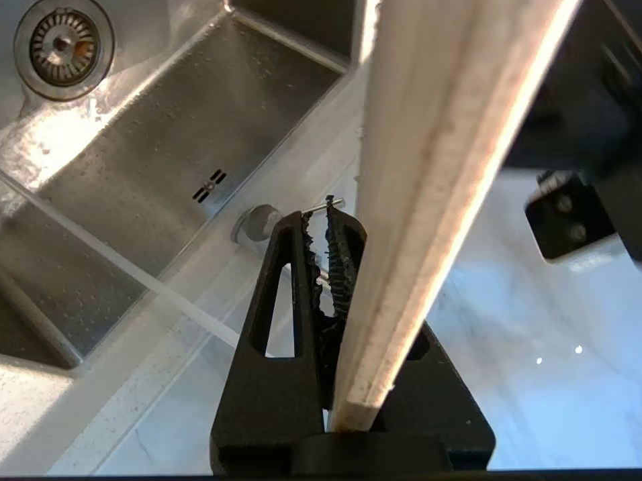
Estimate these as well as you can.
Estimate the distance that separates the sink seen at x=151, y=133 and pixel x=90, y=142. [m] Estimated: 0.078m.
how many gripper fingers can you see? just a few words Two fingers
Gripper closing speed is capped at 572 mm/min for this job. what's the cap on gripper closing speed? The gripper closing speed is capped at 572 mm/min.
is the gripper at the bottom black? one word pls Yes
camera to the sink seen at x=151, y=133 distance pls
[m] Roughly 0.528m from the viewpoint.
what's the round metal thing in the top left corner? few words A sink drain
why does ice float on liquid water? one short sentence Ice is less dense than liquid water, so it floats.
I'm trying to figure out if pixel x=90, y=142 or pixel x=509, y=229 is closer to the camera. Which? Pixel x=90, y=142 is closer.
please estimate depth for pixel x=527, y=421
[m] About 0.538m.
